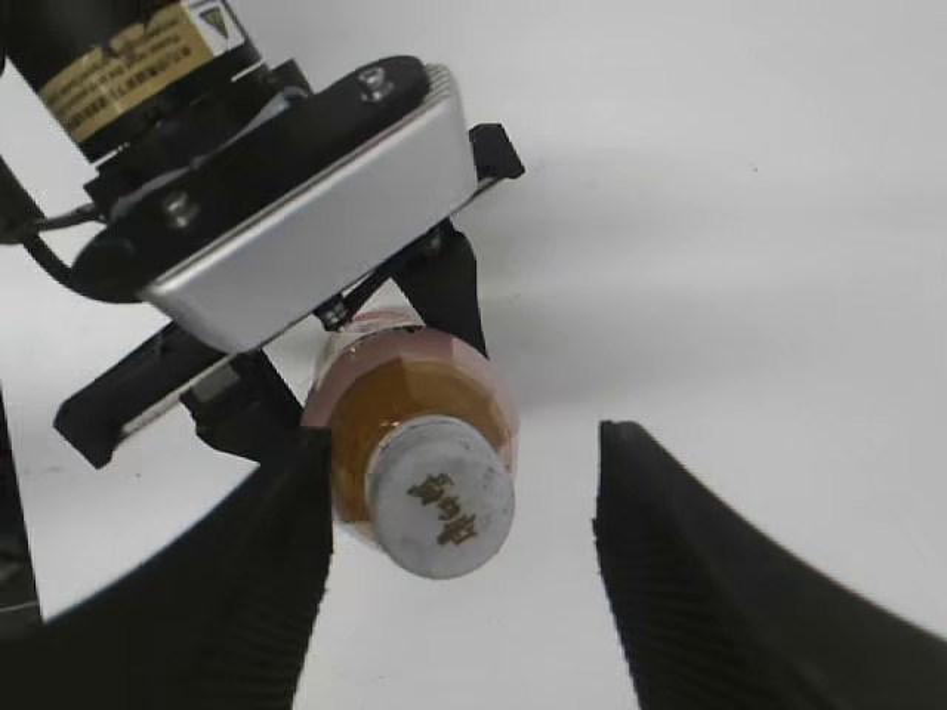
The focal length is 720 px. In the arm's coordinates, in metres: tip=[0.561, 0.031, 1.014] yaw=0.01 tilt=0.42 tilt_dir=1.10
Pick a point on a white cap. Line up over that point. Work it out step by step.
White cap: at (441, 499)
Spot straight below the gripper: (467, 477)
Gap right in the image: about -0.004 m
Gap up in the image: about -0.003 m
Image right, in the arm's axes = (cos(yaw), sin(yaw)) = (cos(0.01), sin(0.01)) = (1.000, 0.010)
Image up, in the arm's axes = (-sin(yaw), cos(yaw)) = (-0.010, 1.000)
Move = gap right * image right + gap up * image up = -0.004 * (1.000, 0.010) + (-0.003) * (-0.010, 1.000) = (-0.004, -0.003) m
New position = tip + move = (0.561, 0.031) + (-0.004, -0.003) = (0.557, 0.028) m
Distance to move = sqrt((-0.004)^2 + (-0.003)^2) = 0.005 m
Already lined up (within 0.02 m)? 0.005 < 0.02, so yes
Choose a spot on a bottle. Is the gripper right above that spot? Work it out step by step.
Bottle: at (376, 400)
Spot straight below the gripper: (467, 477)
Gap right in the image: about -0.012 m
Gap up in the image: about 0.009 m
Image right, in the arm's axes = (cos(yaw), sin(yaw)) = (cos(0.01), sin(0.01)) = (1.000, 0.010)
Image up, in the arm's axes = (-sin(yaw), cos(yaw)) = (-0.010, 1.000)
Move = gap right * image right + gap up * image up = -0.012 * (1.000, 0.010) + 0.009 * (-0.010, 1.000) = (-0.012, 0.009) m
New position = tip + move = (0.561, 0.031) + (-0.012, 0.009) = (0.549, 0.040) m
Distance to move = sqrt((-0.012)^2 + 0.009^2) = 0.015 m
Lined up (within 0.02 m)? 0.015 < 0.02, so yes
